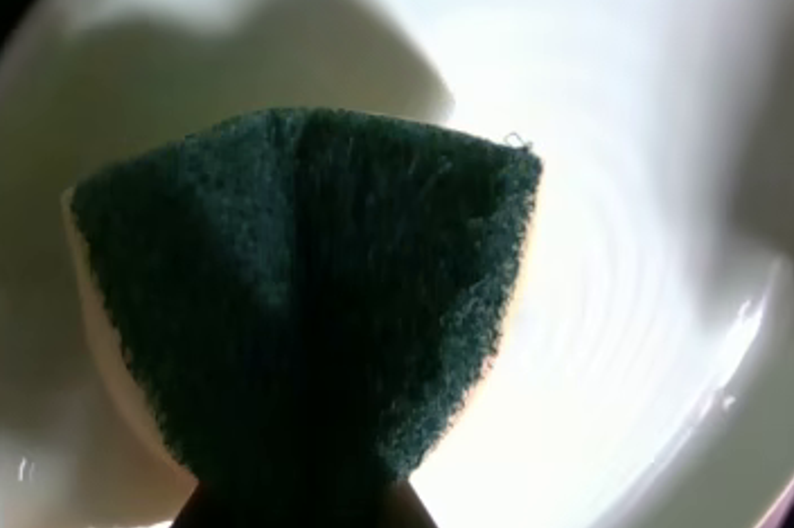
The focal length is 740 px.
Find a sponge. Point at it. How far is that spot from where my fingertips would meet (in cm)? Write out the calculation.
Where the fingertips would meet: pixel (291, 480), depth ≈ 9.5 cm
Sponge: pixel (301, 242), depth ≈ 7.7 cm
Forward = object depth - fingertip depth = 7.7 - 9.5 = -1.8 cm
Right of the fingertips ≈ 0.1 cm
Down from the fingertips ≈ -3.1 cm
Distance = √(forward² + right² + down²) = √((-1.8)² + 0.1² + (-3.1)²) = 3.6 cm
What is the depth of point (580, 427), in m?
0.166
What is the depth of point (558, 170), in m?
0.131
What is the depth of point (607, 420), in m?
0.168
